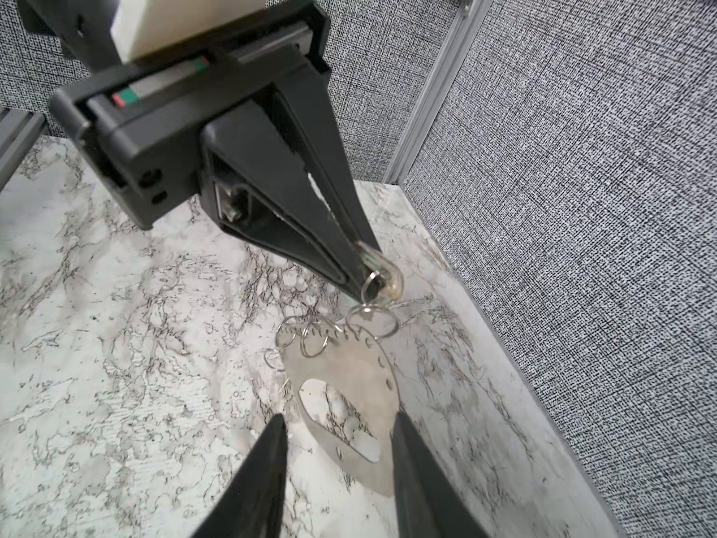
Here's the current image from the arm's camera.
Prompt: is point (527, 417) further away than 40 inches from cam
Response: no

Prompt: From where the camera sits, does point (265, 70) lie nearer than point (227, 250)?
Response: yes

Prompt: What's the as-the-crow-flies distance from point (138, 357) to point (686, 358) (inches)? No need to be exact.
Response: 24 inches

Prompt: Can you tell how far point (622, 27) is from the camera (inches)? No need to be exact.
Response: 16 inches

